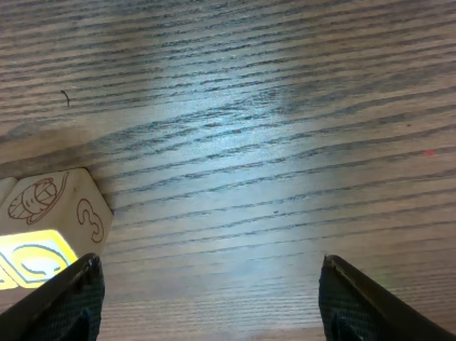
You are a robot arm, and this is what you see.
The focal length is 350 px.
To touch the block at pixel 51,223, the robot must shift its gripper five centimetres left, zero centimetres up and two centimetres forward.
